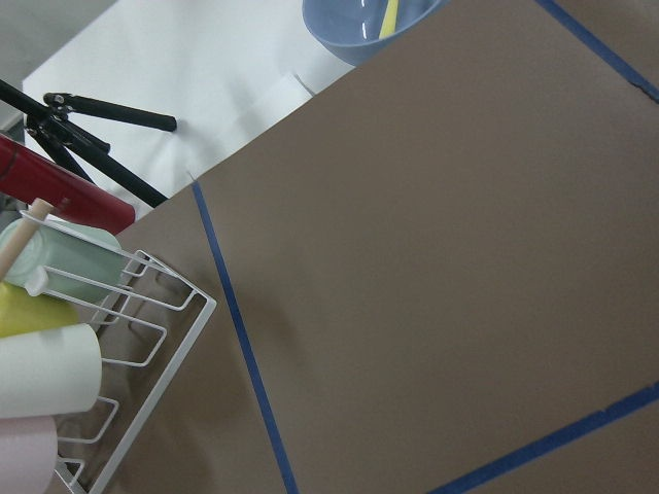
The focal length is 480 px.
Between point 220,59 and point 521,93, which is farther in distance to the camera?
point 220,59

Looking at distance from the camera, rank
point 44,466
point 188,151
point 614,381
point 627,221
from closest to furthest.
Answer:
point 614,381 < point 627,221 < point 44,466 < point 188,151

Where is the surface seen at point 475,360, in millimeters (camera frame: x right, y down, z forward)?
(109, 84, 361)

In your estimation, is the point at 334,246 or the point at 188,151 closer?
the point at 334,246

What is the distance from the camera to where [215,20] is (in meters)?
0.821

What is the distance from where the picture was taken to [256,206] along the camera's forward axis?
501mm

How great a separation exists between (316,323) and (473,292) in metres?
0.138

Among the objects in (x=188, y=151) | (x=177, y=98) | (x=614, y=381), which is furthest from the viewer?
(x=177, y=98)

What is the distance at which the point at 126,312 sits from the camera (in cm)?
52.3

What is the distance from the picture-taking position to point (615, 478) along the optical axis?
0.990ft

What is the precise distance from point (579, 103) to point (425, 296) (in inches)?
8.03

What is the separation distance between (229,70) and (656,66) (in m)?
0.582

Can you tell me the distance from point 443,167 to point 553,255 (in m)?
0.122

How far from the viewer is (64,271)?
38.7 cm

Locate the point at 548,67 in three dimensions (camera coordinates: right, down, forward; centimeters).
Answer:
(19.0, -15.9, 41.6)

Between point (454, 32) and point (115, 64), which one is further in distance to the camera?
point (115, 64)

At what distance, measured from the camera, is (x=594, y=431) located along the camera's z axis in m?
0.315

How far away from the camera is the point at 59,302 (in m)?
0.420

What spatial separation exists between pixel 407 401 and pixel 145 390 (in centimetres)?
26.8

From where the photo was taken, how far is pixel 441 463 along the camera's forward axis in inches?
13.64

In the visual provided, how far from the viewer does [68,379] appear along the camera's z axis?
0.378 meters

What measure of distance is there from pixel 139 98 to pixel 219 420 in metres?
0.625

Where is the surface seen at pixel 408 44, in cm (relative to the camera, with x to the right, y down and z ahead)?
(8.0, -21.0, 48.9)
